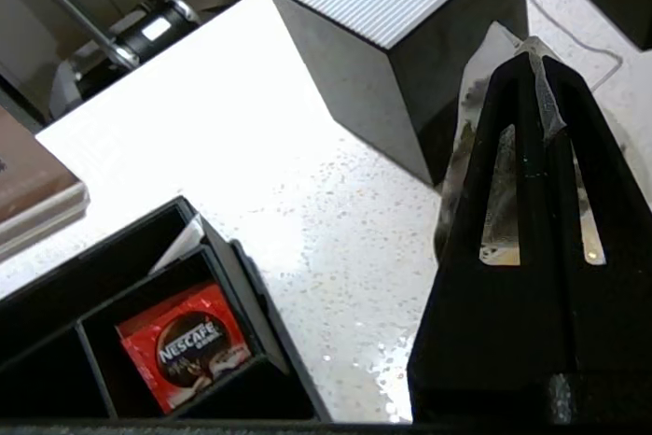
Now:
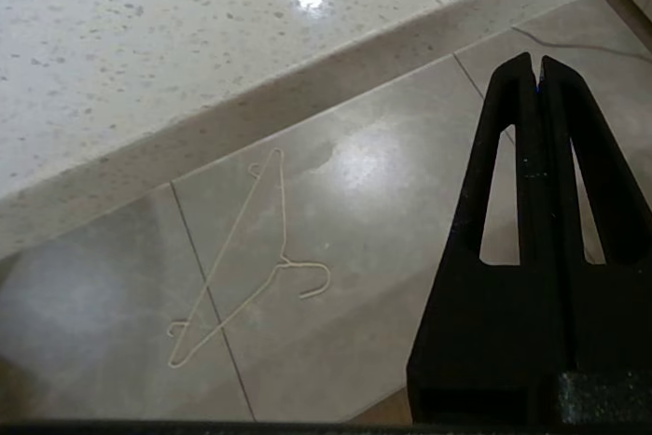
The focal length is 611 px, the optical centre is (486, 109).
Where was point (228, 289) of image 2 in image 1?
out of view
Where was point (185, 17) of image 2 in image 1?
out of view
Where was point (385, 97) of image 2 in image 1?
hidden
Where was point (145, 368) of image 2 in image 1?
out of view
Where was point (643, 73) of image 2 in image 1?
hidden
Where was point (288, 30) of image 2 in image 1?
out of view
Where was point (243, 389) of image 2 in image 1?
out of view
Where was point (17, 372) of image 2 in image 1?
out of view
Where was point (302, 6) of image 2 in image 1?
out of view
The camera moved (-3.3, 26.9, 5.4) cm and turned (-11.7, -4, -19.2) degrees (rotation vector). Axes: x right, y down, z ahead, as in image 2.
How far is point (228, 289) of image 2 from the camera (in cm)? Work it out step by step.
Match in image 1: out of view, so can't triangulate
Estimated depth ≈ 111.6 cm
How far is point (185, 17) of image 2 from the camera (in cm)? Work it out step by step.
Match in image 1: out of view, so can't triangulate
Estimated depth ≈ 28.3 cm
